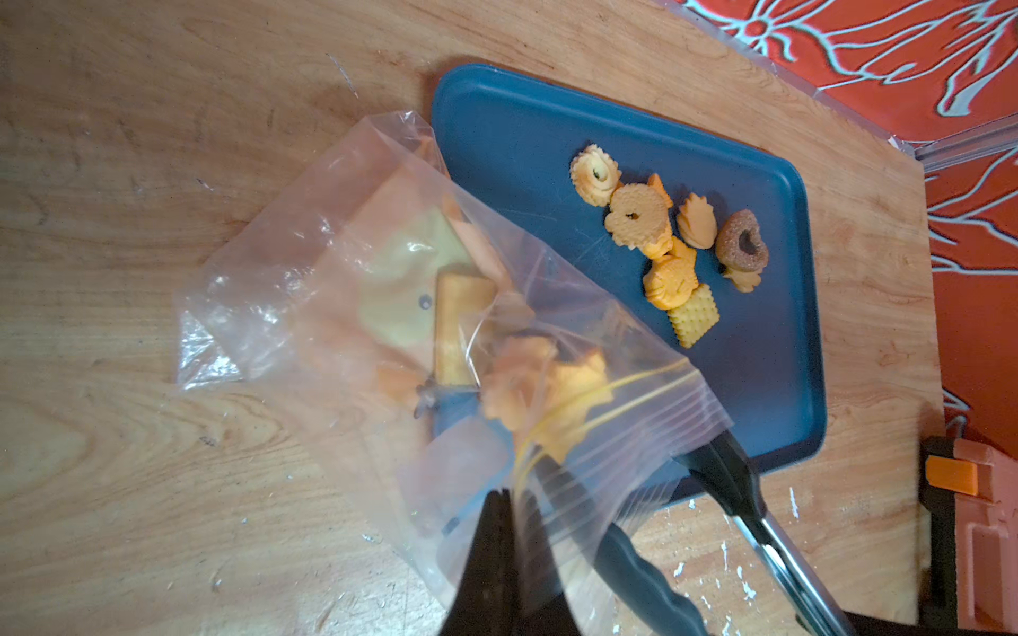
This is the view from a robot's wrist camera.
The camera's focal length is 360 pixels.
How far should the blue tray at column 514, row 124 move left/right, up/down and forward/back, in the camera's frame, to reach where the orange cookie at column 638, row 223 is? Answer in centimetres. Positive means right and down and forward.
[8.5, 5.8, 1.2]
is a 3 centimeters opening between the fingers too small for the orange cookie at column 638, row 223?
Yes
